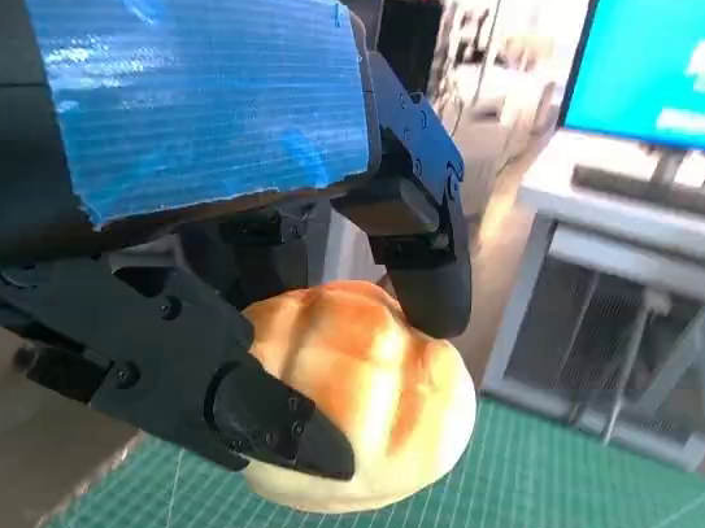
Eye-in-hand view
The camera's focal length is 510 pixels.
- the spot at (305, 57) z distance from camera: 75 millimeters.
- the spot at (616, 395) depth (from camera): 1059 millimeters.
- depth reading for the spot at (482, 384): 1594 millimeters.
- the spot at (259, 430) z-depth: 94 millimeters.
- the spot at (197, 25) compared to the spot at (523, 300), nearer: The spot at (197, 25).
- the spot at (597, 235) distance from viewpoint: 1037 millimeters.
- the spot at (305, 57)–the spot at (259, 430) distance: 64 millimeters.
